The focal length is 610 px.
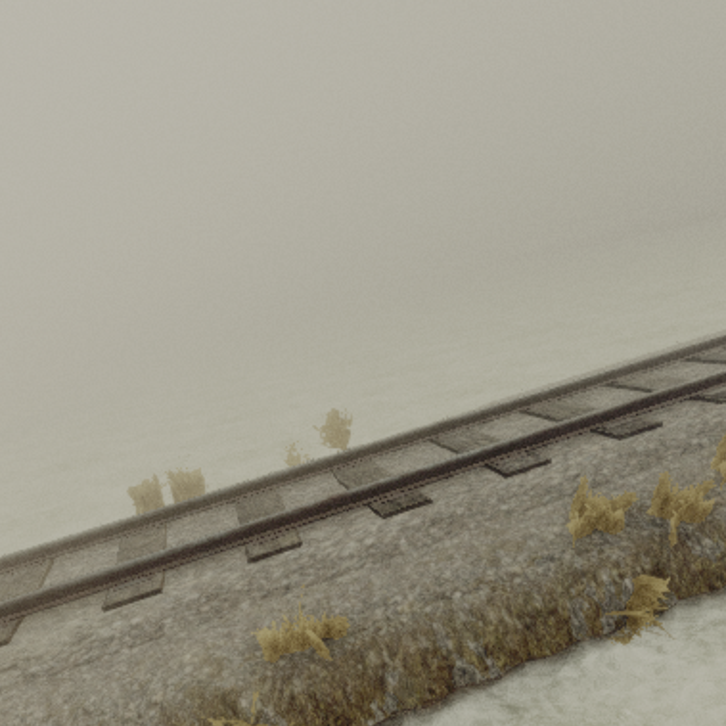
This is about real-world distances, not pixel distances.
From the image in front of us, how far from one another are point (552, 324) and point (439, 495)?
783 inches

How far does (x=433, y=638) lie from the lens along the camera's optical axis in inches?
184

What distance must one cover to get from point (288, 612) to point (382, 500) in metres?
1.81

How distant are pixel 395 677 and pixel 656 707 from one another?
1960 mm

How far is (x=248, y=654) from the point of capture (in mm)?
4628

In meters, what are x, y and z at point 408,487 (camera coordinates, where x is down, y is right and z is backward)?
(1.39, 0.49, -6.73)

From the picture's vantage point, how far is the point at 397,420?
51.1 feet

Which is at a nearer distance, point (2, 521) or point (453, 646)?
point (453, 646)

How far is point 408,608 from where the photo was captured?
4869mm

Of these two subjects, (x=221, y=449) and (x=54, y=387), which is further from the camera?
(x=54, y=387)

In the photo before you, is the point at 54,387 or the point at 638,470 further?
the point at 54,387

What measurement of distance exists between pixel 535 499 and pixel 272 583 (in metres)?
2.69

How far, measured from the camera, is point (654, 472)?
629 cm

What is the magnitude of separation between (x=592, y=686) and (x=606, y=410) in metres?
3.46

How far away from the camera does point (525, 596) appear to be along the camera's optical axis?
4.91m

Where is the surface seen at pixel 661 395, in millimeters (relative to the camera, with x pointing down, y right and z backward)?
(418, 3538, -7588)

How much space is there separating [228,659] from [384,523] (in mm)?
2066

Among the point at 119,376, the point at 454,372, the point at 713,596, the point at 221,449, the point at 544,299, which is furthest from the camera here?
the point at 119,376

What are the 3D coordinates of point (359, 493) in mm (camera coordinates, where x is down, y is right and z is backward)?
(1427, -59, -6574)

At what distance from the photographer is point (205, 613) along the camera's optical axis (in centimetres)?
526

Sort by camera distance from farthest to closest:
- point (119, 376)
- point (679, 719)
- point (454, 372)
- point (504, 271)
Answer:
point (504, 271), point (119, 376), point (454, 372), point (679, 719)

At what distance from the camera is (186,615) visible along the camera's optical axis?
17.2ft
